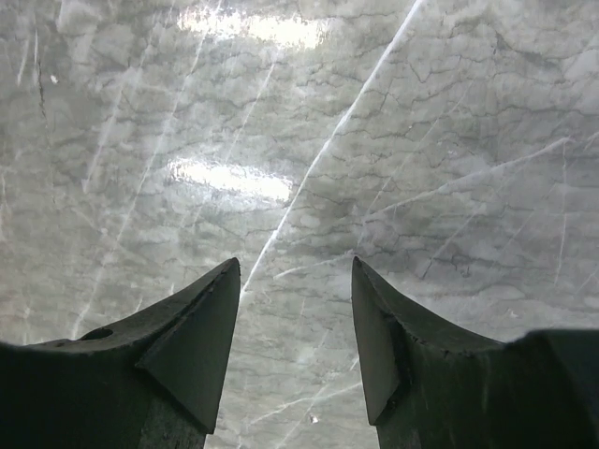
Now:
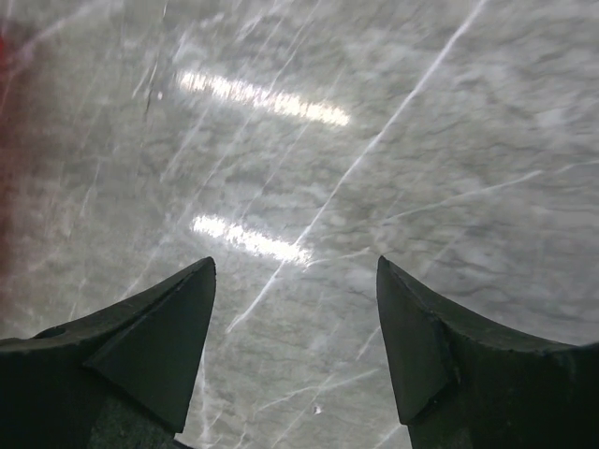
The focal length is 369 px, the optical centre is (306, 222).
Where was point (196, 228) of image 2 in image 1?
[141, 243]
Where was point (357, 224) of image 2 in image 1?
[335, 223]
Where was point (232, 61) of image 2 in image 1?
[138, 19]
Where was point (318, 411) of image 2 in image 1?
[315, 420]
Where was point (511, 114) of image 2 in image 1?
[528, 64]
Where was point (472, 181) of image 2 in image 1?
[476, 158]
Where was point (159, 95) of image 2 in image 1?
[53, 79]
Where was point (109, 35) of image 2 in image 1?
out of view
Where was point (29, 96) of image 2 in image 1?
out of view
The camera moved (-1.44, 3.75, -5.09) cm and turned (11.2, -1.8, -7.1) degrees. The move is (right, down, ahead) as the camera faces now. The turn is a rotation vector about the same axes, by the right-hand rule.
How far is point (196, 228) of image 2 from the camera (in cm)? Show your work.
In image 1: (141, 243)
Lens distortion: small
Without the rotation = (141, 243) rotated by (-11.2, 1.8, 7.1) degrees = (145, 296)
Parallax in y = 296 - 228 = 68 px
Pixels from centre = 296 - 222 = 74 px
Depth = (focal length * move down - pixels from centre * move ahead) / parallax = (369 * 3.75 - 74 * (-5.09)) / 68 = (1383.75 - (-376.66)) / 68 = 1760.41 / 68 = 25.9 cm
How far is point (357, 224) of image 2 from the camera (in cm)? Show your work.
In image 1: (335, 223)
Lens distortion: small
Without the rotation = (335, 223) rotated by (-11.2, 1.8, 7.1) degrees = (343, 300)
Parallax in y = 300 - 224 = 76 px
Pixels from centre = 300 - 222 = 78 px
Depth = (focal length * move down - pixels from centre * move ahead) / parallax = (369 * 3.75 - 78 * (-5.09)) / 76 = (1383.75 - (-397.02)) / 76 = 1780.77 / 76 = 23.4 cm
